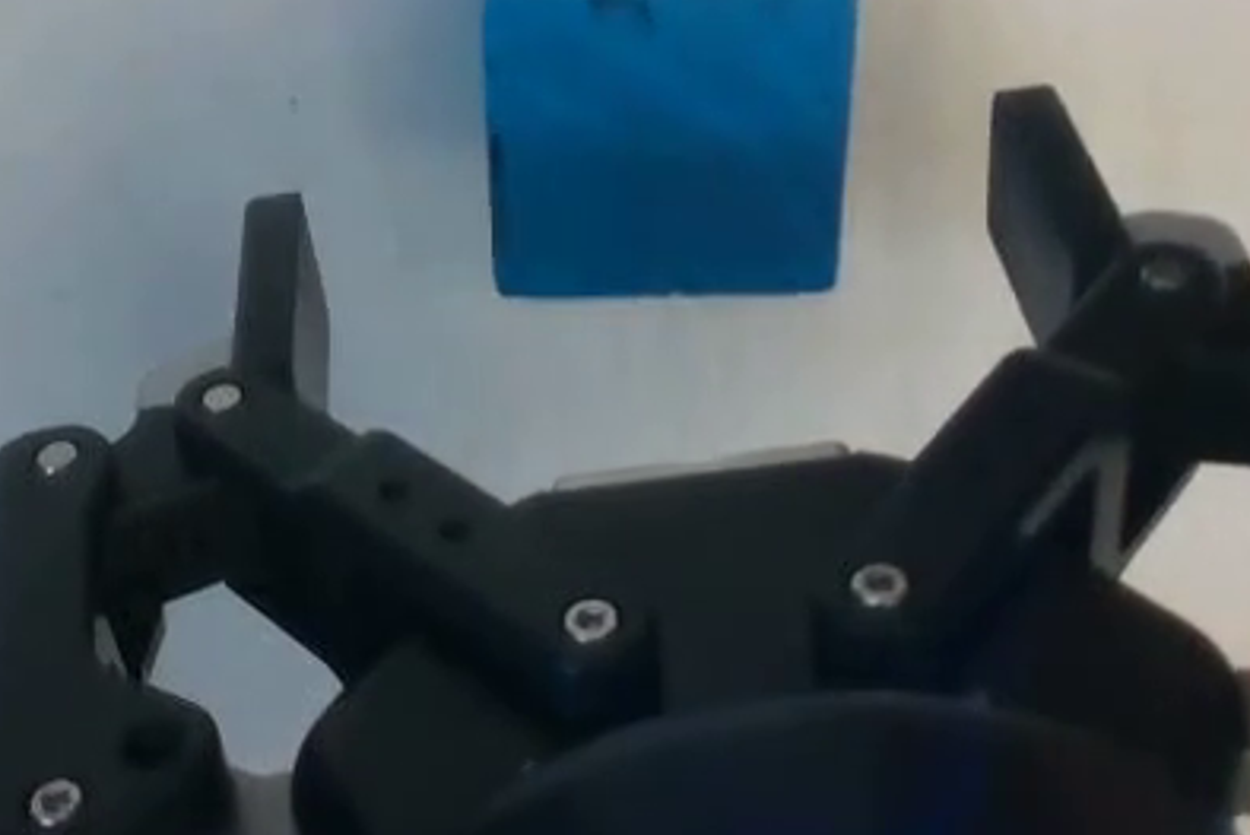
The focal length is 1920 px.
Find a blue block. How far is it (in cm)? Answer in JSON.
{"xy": [671, 4], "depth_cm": 24.5}
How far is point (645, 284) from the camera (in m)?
0.272
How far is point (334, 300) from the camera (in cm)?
34.7
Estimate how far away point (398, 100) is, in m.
0.320
